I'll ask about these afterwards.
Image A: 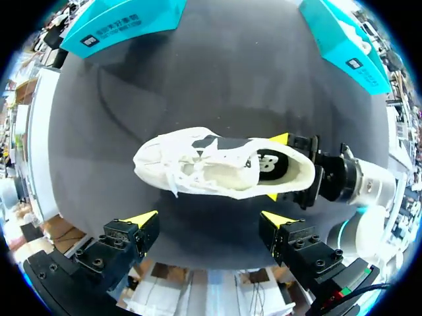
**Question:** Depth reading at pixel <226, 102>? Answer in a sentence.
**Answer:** The camera is separated from pixel <226, 102> by 0.252m.

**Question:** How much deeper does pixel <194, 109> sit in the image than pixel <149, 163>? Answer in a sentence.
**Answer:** Behind pixel <149, 163>, at a greater camera distance, sits pixel <194, 109>, by 0.047m.

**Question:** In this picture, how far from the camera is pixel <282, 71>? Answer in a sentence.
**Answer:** Along the camera's viewing axis, pixel <282, 71> is 0.236m out.

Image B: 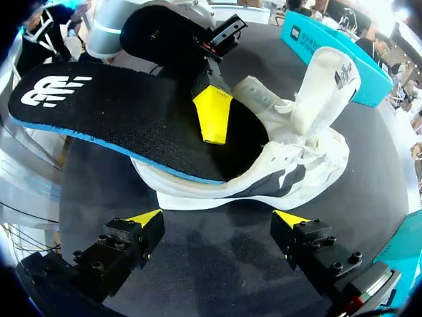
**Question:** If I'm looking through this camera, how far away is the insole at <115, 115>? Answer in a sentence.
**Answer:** The image puts the insole at <115, 115> at a depth of 0.063m.

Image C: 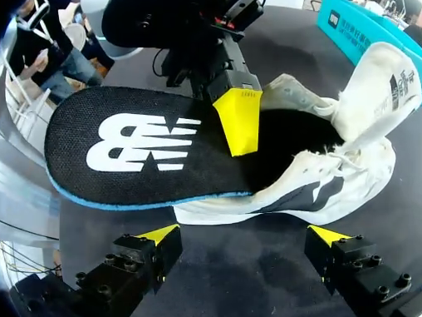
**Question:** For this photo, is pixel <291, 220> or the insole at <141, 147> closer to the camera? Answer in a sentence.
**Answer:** Weighing pixel <291, 220> against the insole at <141, 147> for camera distance, the nearer is the insole at <141, 147>.

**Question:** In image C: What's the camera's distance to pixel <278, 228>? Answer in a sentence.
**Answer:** Looking through the camera, pixel <278, 228> is about 0.170m away.

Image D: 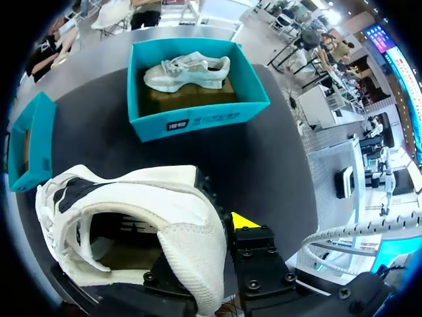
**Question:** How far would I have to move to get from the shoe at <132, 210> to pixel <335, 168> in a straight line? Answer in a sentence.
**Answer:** In the real scene, the shoe at <132, 210> and pixel <335, 168> are separated by 3.233m, point to point.

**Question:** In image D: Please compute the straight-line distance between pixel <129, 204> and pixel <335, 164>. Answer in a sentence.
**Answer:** The distance separating pixel <129, 204> and pixel <335, 164> is roughly 3.302m.

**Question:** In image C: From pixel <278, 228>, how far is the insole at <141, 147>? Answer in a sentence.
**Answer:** As the crow flies, pixel <278, 228> to the insole at <141, 147> is 0.164m.

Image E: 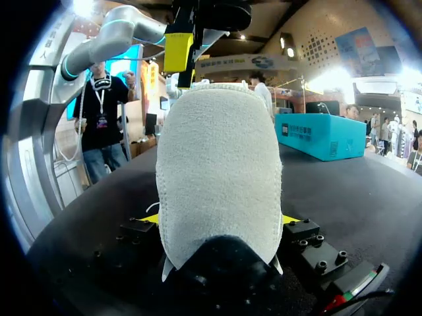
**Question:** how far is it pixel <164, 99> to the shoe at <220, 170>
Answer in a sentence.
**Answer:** The shoe at <220, 170> lies at a distance from pixel <164, 99> of about 5.893m.

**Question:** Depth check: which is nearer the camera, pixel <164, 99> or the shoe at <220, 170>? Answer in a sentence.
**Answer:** Of pixel <164, 99> and the shoe at <220, 170>, the lower depth value goes to the shoe at <220, 170>.

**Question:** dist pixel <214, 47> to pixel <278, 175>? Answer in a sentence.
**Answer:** The segment joining pixel <214, 47> and pixel <278, 175> has a length of 7.374m.

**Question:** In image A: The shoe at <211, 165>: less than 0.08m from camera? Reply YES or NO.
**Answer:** NO

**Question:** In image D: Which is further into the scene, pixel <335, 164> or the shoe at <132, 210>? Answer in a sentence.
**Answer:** For pixel <335, 164> versus the shoe at <132, 210>, the deeper object is pixel <335, 164>.

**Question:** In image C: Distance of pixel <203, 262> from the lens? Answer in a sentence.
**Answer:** From the lens, pixel <203, 262> is about 0.168m away.

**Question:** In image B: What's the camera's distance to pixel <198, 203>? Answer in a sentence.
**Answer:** Relative to the camera, pixel <198, 203> sits at a depth of 0.173m.

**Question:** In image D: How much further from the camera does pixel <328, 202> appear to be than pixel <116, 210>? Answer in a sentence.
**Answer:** How much farther pixel <328, 202> is than pixel <116, 210> from the camera: 1.846m.

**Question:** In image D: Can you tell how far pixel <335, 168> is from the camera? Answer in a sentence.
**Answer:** The range from the camera to pixel <335, 168> is 2.167m.

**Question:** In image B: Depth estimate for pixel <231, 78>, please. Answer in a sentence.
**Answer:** The distance between the lens and pixel <231, 78> is 0.285m.

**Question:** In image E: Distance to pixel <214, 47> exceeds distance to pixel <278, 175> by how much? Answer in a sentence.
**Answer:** From the viewpoint, pixel <214, 47> is farther than pixel <278, 175> by approximately 4.912m.

